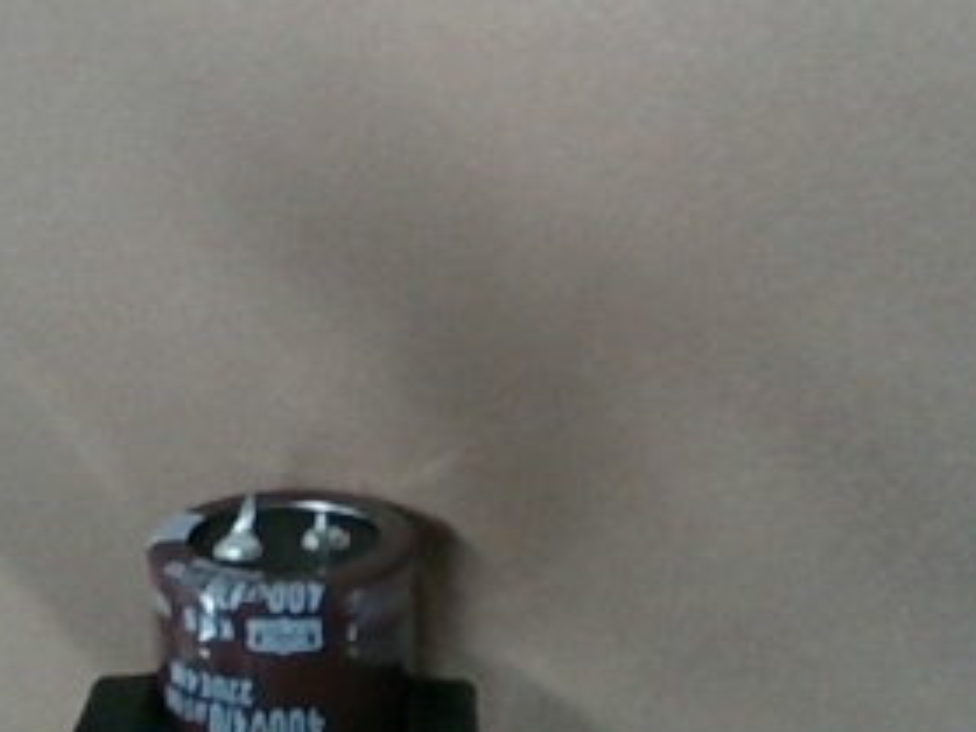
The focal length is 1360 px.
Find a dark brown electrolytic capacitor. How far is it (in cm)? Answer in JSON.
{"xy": [281, 705], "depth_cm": 14.3}
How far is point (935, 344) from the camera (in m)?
0.145
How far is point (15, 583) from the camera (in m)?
0.181
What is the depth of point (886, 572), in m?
0.152
